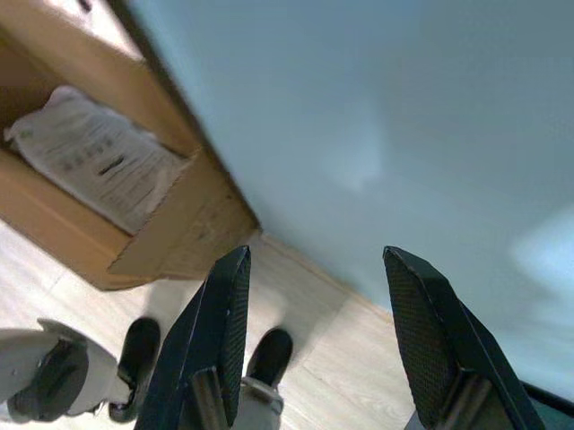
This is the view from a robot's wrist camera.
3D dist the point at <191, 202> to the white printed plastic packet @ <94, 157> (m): 0.302
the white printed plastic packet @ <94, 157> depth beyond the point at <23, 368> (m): 0.307
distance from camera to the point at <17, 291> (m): 0.705
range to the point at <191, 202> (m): 0.423
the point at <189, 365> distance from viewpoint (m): 0.067
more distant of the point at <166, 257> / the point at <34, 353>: point at <166, 257>
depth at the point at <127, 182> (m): 0.607
